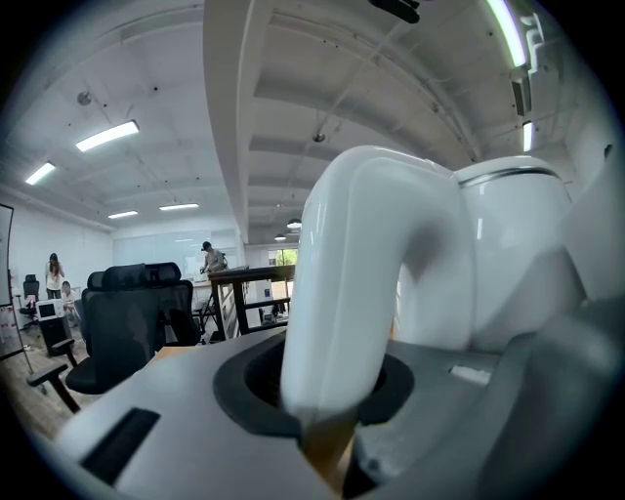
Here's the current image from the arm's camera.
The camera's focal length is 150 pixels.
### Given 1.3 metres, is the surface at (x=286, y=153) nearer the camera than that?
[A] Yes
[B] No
[B]

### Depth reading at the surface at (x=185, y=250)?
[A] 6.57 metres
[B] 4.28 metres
[B]

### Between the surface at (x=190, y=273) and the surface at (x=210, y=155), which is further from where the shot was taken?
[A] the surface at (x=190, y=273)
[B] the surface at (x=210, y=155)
[A]

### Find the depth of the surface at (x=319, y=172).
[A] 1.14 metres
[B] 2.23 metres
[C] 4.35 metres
[C]

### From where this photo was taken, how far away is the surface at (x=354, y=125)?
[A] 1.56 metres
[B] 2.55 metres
[B]

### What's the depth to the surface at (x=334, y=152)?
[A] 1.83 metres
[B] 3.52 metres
[B]

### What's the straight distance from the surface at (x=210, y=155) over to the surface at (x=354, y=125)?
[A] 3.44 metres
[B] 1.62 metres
[A]

